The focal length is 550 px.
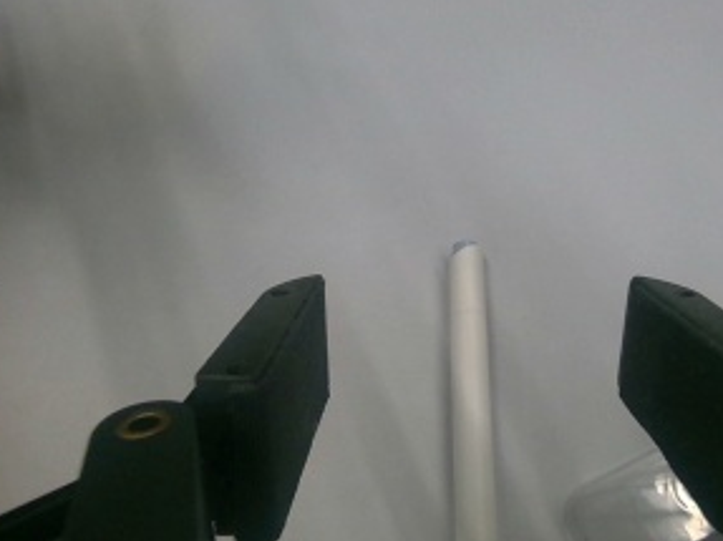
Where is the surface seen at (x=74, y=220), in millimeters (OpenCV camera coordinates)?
(-113, -20, 228)

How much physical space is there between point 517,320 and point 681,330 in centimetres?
11.8

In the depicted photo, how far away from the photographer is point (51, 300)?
0.697ft

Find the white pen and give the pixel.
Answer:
[467, 406]

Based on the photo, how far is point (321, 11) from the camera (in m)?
0.275

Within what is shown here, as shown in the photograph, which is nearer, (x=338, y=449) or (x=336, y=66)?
(x=338, y=449)

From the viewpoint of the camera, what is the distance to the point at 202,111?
0.249m

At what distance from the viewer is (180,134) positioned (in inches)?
9.60

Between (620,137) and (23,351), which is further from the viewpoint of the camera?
(620,137)

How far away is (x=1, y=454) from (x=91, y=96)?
0.154 meters

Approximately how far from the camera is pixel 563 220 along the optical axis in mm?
213

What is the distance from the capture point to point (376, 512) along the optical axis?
0.170 m

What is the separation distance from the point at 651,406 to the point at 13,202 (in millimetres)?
244

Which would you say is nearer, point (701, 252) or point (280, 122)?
point (701, 252)

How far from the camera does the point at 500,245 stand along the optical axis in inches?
8.27

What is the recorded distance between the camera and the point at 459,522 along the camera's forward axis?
0.163 metres

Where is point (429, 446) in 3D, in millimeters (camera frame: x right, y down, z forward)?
(23, 58, 178)

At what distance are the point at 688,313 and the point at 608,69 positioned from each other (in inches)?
8.14
